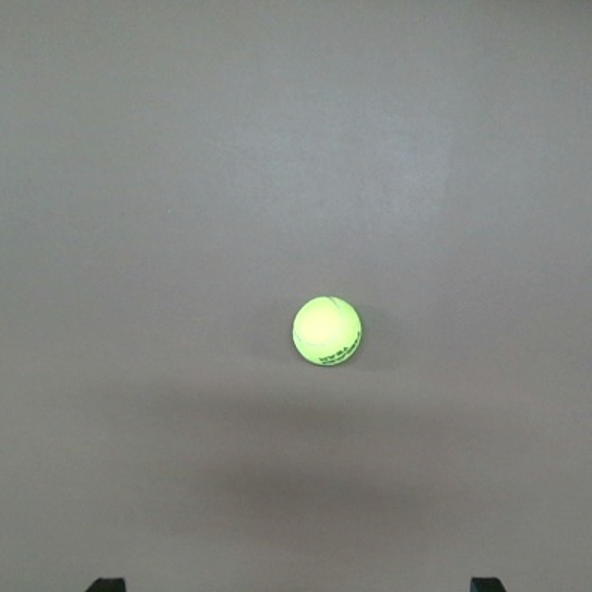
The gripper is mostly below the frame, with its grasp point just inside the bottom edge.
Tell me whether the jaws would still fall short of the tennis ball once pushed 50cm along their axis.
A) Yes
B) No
B)
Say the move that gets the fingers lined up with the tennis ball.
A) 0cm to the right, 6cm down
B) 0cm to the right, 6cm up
B)
